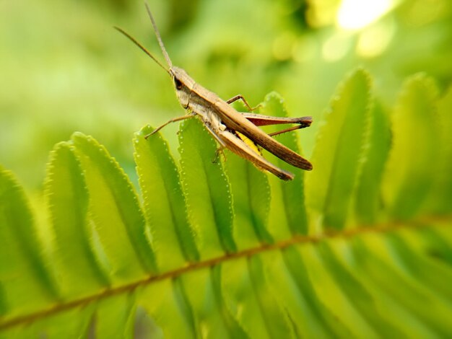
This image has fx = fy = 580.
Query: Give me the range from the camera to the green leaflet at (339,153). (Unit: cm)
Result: 7.4 centimetres
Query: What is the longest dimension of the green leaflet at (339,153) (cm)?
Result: 2.1 centimetres
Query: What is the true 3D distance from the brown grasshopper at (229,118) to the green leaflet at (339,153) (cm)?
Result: 1.8 centimetres
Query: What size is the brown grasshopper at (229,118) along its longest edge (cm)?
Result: 3.4 centimetres
